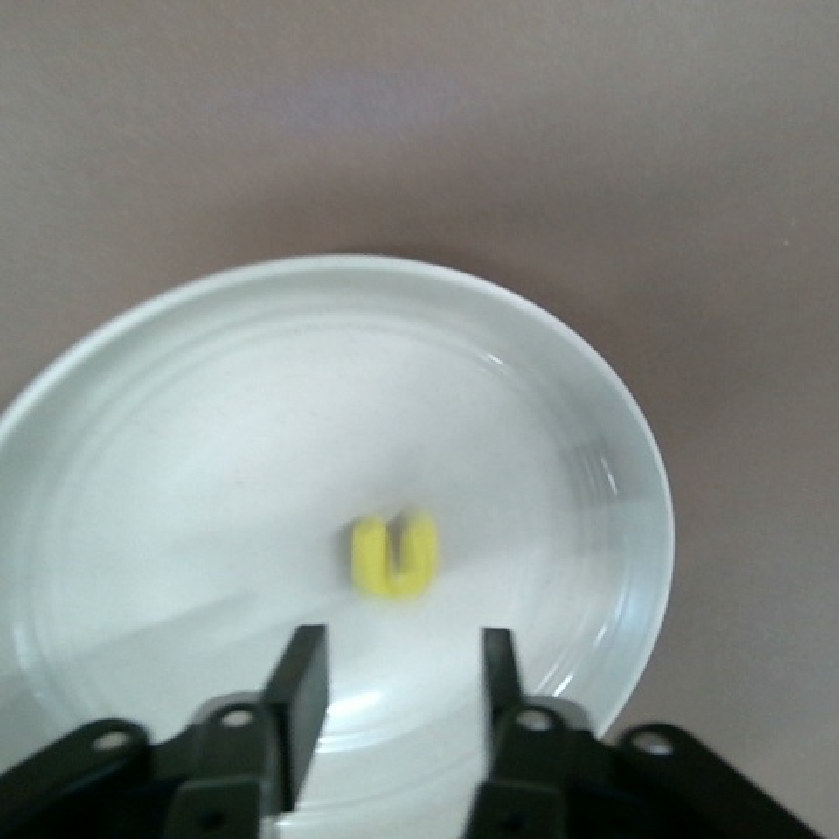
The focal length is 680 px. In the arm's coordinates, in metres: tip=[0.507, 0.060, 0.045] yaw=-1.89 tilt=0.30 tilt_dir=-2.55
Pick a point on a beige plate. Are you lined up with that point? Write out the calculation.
Beige plate: pixel (152, 401)
Going straight down, the gripper lands at: (380, 581)
Error right in the image ≈ -0.056 m
Error up in the image ≈ 0.061 m
Image right, in the arm's axes = (cos(yaw), sin(yaw)) = (cos(-1.89), sin(-1.89)) = (-0.314, -0.949)
Image up, in the arm's axes = (-sin(yaw), cos(yaw)) = (0.949, -0.314)
Move = error right * image right + error up * image up = -0.056 * (-0.314, -0.949) + 0.061 * (0.949, -0.314) = (0.075, 0.034) m
Target = tip + move = (0.507, 0.060) + (0.075, 0.034) = (0.582, 0.094) m
Length of the move = sqrt(0.075^2 + 0.034^2) = 0.082 m
Lined up (within 0.02 m)? 0.082 >= 0.02, so no
